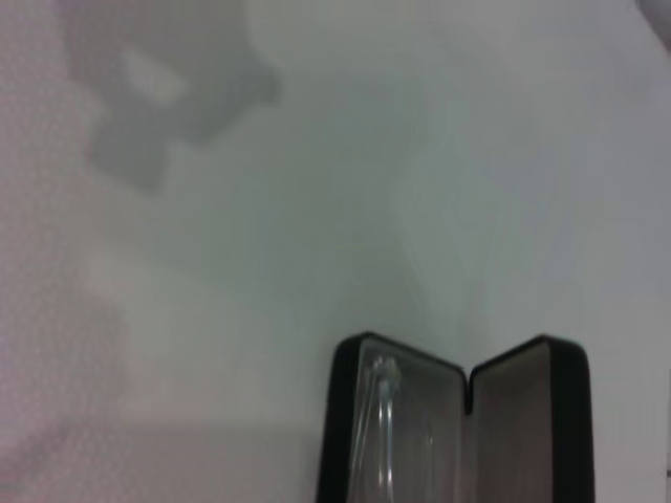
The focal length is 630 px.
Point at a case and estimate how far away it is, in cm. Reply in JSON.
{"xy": [417, 432], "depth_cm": 25.1}
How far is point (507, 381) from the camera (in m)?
0.243
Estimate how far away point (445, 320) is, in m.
0.305
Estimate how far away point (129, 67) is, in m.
0.233
